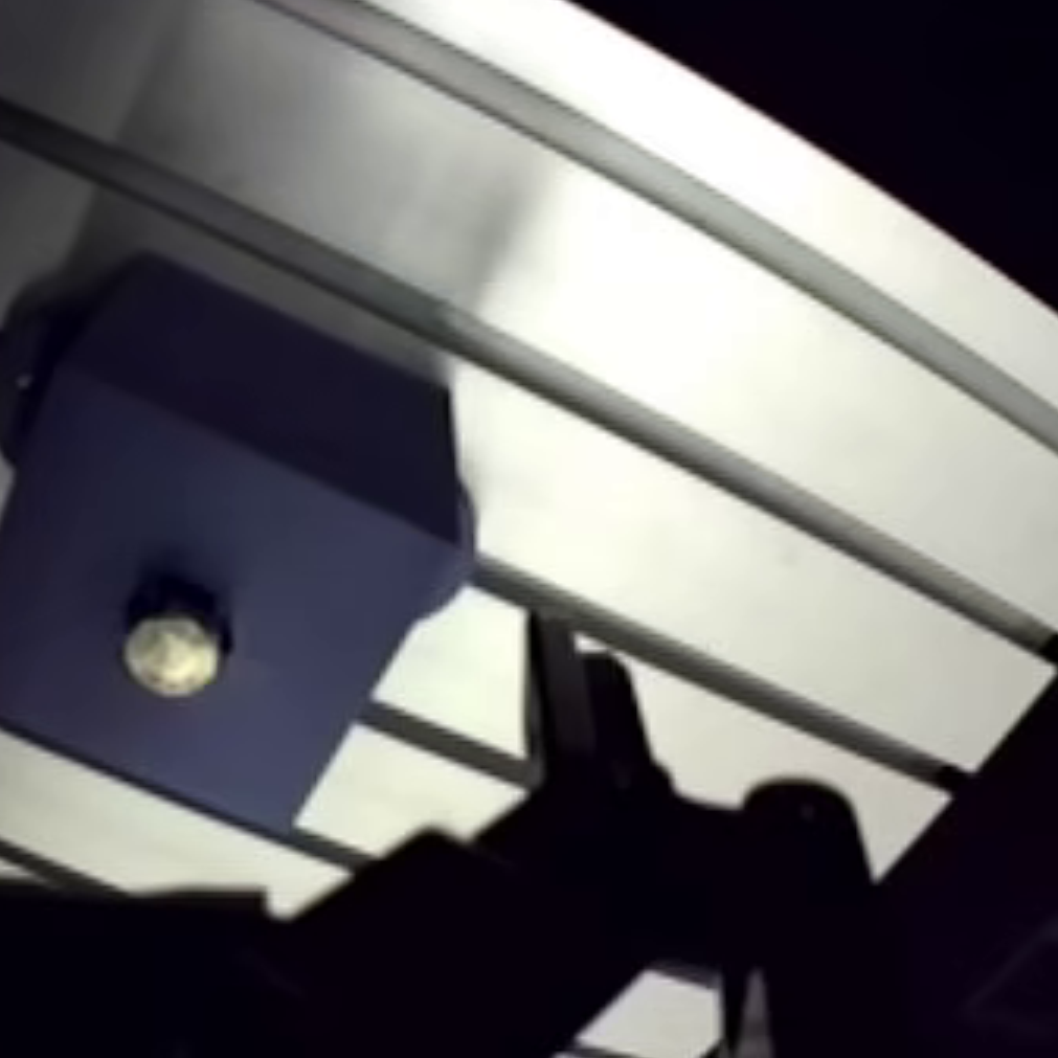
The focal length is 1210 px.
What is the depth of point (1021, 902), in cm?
170.3
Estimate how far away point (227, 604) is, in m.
0.209
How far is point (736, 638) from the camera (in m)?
0.297
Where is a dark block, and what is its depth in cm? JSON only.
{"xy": [240, 453], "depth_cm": 19.7}
